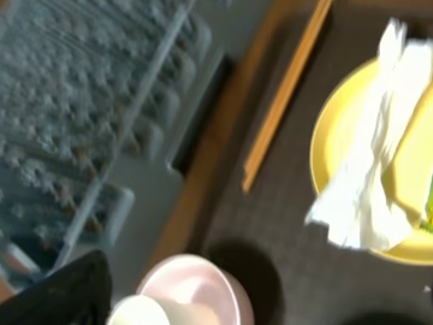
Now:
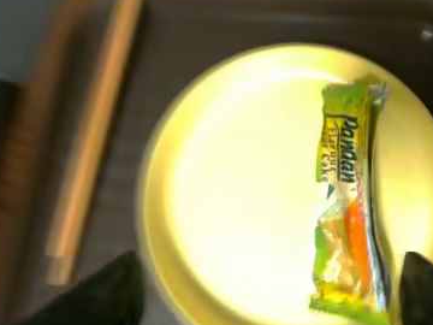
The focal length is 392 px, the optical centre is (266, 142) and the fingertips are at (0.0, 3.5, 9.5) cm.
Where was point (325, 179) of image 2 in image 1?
out of view
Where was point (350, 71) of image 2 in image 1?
out of view
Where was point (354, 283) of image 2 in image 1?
out of view
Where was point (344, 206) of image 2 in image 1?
out of view
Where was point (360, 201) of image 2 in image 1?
out of view
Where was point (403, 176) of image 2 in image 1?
out of view
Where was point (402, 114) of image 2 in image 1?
out of view
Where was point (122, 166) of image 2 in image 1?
[296, 120]
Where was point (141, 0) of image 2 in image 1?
[328, 9]
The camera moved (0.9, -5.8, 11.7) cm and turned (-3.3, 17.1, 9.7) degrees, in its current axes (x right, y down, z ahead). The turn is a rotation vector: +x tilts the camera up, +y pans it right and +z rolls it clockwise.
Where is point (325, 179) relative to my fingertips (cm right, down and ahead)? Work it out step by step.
Match in image 1: out of view, so can't triangulate
Estimated depth ≈ 23.3 cm
Right of the camera = (x − centre x) × depth / focal length = (325 − 266) × 23.3 / 392 = 3.5 cm
Down from the camera = (y − centre y) × depth / focal length = (179 − 142) × 23.3 / 392 = 2.2 cm
Offset = (right, down, depth) − fingertips = (3.5, 2.2, 23.3) − (0.0, 3.5, 9.5) = (3.5, -1.3, 13.8) cm
Between the fingers? no
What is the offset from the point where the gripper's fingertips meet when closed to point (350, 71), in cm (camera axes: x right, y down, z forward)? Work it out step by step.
Match in image 1: out of view, so can't triangulate
Estimated depth ≈ 24.3 cm
Right of the camera = (x − centre x) × depth / focal length = (350 − 266) × 24.3 / 392 = 5.2 cm
Down from the camera = (y − centre y) × depth / focal length = (71 − 142) × 24.3 / 392 = -4.4 cm
Offset = (right, down, depth) − fingertips = (5.2, -4.4, 24.3) − (0.0, 3.5, 9.5) = (5.2, -7.9, 14.8) cm
Between the fingers? no
